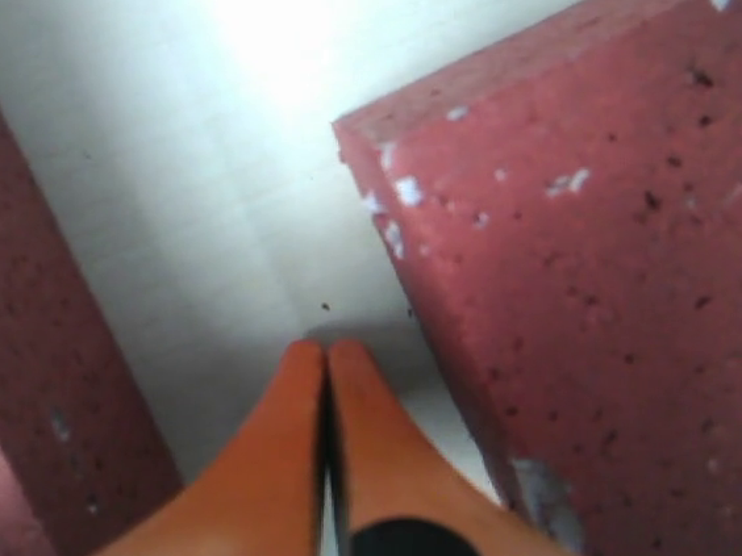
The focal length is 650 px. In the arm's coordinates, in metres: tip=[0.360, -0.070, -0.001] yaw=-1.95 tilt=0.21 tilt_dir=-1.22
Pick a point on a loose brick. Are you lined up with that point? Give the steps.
Loose brick: at (571, 264)
Spot straight below the gripper: (321, 372)
Offset right in the picture ~ 0.025 m
Offset up in the picture ~ 0.034 m
Picture right, in the arm's axes = (cos(yaw), sin(yaw)) = (cos(-1.95), sin(-1.95)) = (-0.370, -0.929)
Picture up, in the arm's axes = (-sin(yaw), cos(yaw)) = (0.929, -0.370)
Move = offset right * picture right + offset up * picture up = 0.025 * (-0.370, -0.929) + 0.034 * (0.929, -0.370) = (0.022, -0.036) m
Goal = tip + move = (0.360, -0.070) + (0.022, -0.036) = (0.382, -0.106) m
Distance to move = sqrt(0.022**2 + (-0.036)**2) = 0.042 m
Lined up (within 0.02 m)? 0.042 >= 0.02, so no
